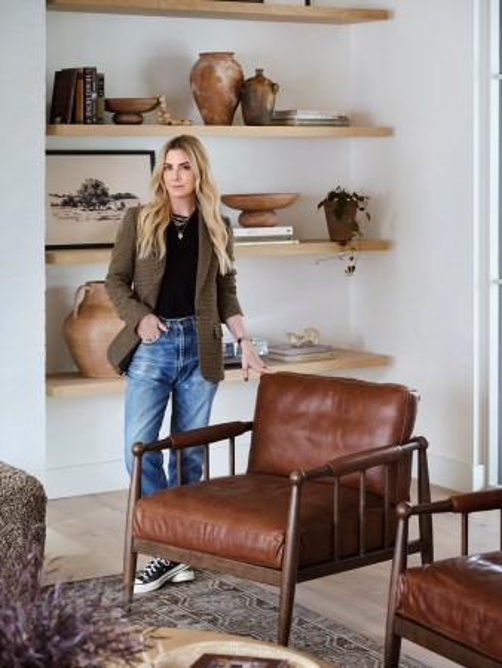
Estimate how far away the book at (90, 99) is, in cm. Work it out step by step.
Endpoints: (90, 67), (90, 124)
True span ≈ 24.5 cm
Span in pixels = 124 − 67 = 57 px
Focal length ≈ 1290 px
Distance from the camera = focal length × true span / span in pixels = 1290 × 24.5 / 57 = 554.5 cm
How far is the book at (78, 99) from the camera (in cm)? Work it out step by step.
Endpoints: (78, 67), (78, 124)
True span ≈ 24.3 cm
Span in pixels = 124 − 67 = 57 px
Distance from the camera = focal length × true span / span in pixels = 1290 × 24.3 / 57 = 549.9 cm
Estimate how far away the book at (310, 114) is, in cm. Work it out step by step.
Endpoints: (274, 114), (346, 114)
True span ≈ 34.2 cm
Span in pixels = 346 − 274 = 72 px
Distance from the camera = focal length × true span / span in pixels = 1290 × 34.2 / 72 = 612.8 cm
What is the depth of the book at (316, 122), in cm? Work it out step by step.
Endpoints: (272, 122), (350, 122)
True span ≈ 37.1 cm
Span in pixels = 350 − 272 = 78 px
Distance from the camera = focal length × true span / span in pixels = 1290 × 37.1 / 78 = 613.6 cm
